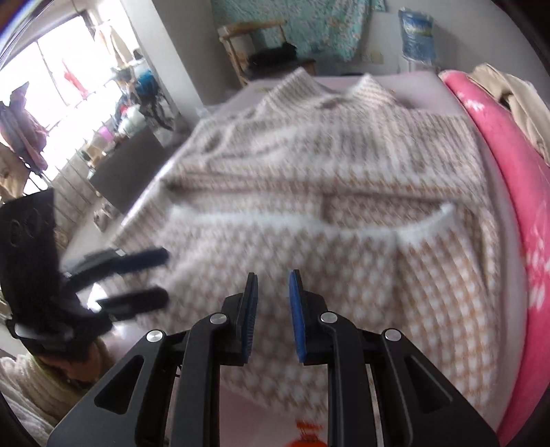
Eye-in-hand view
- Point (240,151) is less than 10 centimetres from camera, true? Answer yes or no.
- no
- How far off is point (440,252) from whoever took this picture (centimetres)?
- about 13.4 centimetres
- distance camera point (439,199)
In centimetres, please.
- about 14.5 centimetres
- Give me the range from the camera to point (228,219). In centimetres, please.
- about 20.1 centimetres
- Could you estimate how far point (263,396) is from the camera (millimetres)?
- about 119 millimetres
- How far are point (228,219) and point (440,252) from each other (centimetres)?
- about 19.5 centimetres
